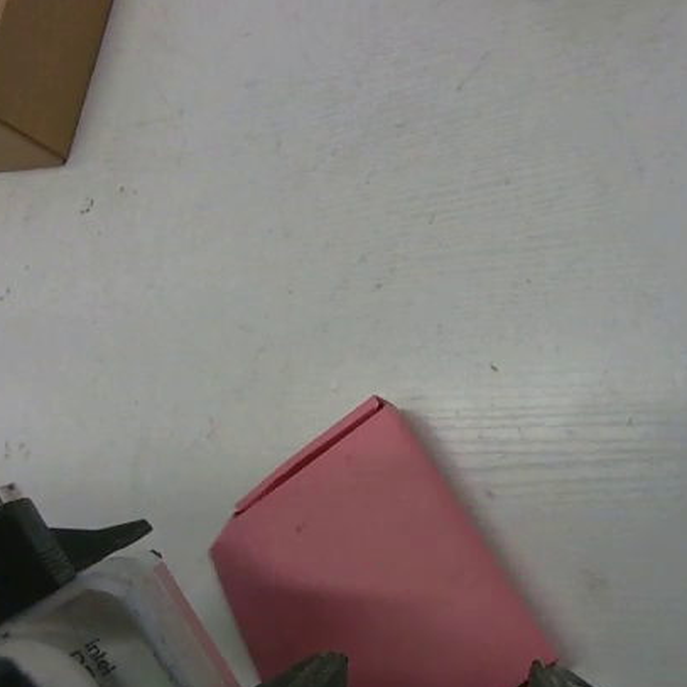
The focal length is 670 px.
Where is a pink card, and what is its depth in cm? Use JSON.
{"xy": [353, 552], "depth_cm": 25.4}
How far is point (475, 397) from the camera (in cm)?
28.1
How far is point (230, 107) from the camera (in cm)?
36.8
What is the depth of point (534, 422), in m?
0.27
